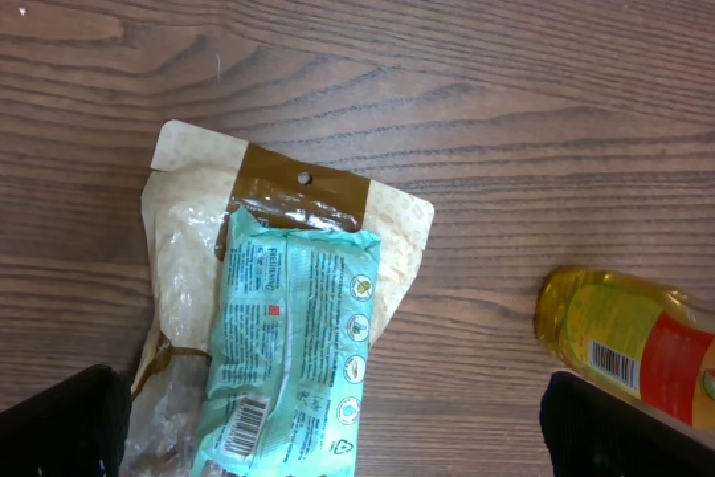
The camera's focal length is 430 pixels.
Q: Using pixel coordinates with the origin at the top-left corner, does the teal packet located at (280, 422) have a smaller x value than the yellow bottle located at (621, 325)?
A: yes
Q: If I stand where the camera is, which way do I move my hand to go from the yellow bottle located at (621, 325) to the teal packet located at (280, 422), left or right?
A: left
